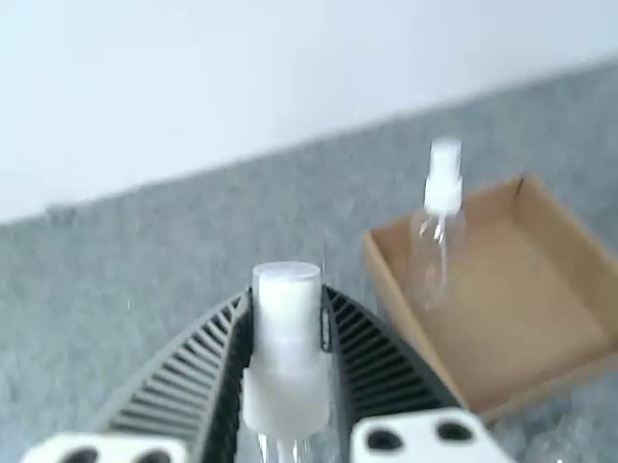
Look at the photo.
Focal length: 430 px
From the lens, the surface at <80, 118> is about 41 cm away.
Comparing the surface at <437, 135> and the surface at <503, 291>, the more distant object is the surface at <437, 135>.
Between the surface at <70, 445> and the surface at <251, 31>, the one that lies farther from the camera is the surface at <251, 31>.
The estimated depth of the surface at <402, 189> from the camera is 41 cm.
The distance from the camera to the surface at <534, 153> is 42 cm.
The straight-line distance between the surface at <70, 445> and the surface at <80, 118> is 41 cm.
